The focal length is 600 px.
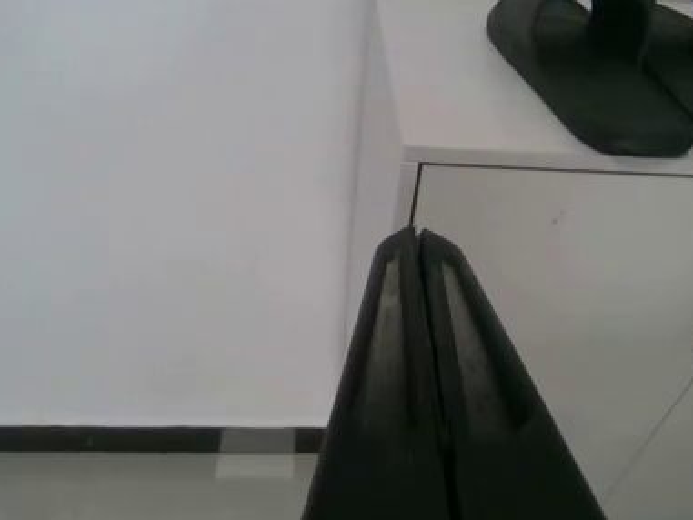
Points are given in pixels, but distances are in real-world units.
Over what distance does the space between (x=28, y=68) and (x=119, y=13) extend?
103 millimetres

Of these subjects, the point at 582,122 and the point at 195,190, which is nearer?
the point at 582,122

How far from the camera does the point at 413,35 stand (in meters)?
0.394

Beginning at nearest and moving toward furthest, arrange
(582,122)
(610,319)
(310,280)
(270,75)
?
(582,122)
(610,319)
(270,75)
(310,280)

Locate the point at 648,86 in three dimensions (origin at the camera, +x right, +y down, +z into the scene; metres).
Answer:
(0.170, -0.098, 0.328)

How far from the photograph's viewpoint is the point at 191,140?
59.1cm

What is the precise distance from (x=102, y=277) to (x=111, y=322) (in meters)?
0.076

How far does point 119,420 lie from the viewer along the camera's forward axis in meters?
0.872

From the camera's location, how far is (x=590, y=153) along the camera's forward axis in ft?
0.961

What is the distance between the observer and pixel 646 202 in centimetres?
31.5

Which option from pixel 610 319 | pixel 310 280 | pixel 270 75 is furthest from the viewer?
pixel 310 280

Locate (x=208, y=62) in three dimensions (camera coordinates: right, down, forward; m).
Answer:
(-0.126, -0.179, 0.544)

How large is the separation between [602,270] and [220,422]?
2.241 feet

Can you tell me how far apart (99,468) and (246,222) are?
1.674 ft

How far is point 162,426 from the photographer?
2.907ft

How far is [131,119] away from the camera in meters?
0.575

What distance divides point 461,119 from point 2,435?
2.854 feet

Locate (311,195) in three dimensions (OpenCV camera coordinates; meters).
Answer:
(-0.038, -0.068, 0.632)

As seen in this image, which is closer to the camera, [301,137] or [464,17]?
[464,17]

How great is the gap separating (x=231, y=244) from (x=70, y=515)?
506 millimetres

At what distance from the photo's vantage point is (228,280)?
70.5 cm

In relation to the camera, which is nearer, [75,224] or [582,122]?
[582,122]

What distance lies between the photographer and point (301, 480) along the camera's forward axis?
0.875 m
